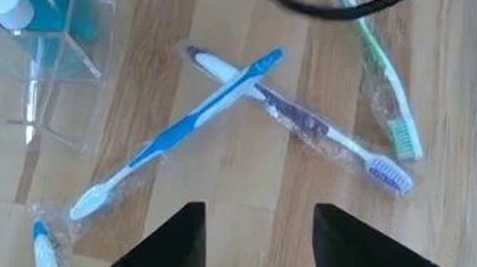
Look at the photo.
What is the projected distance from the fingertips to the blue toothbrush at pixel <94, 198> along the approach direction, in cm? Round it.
19 centimeters
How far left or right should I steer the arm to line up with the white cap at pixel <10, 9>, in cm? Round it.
13 centimeters to the left
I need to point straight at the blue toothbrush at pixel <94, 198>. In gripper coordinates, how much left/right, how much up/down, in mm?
93 millimeters to the left; 92 millimeters down
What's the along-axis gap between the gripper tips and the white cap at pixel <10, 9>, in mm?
188 millimeters
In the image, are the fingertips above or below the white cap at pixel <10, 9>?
below
